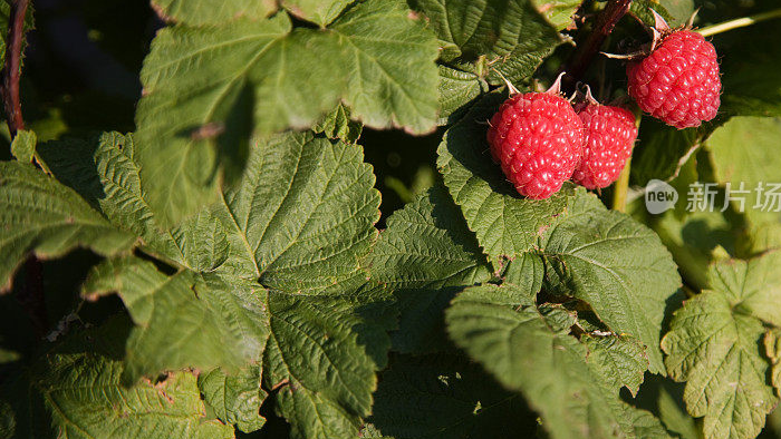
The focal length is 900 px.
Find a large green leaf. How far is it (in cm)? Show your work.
Location: (272, 90)
Edges: (136, 133), (435, 41)
Apparent size = √((435 − 136)² + (133 − 41)²) = 313 px
Physical size ≈ 5.1 cm
Distance from the camera = focal length × physical size / apparent size = 900 × 5.1 / 313 = 14.7 cm
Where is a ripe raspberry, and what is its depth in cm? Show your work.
Location: (536, 142)
Edges: (531, 94), (542, 197)
Apparent size = √((542 − 531)² + (197 − 94)²) = 104 px
Physical size ≈ 2.0 cm
Distance from the camera = focal length × physical size / apparent size = 900 × 2.0 / 104 = 17.3 cm
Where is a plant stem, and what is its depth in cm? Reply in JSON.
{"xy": [749, 20], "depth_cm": 20.1}
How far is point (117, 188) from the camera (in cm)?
16.8
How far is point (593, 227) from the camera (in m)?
0.19
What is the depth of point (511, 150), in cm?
16.8
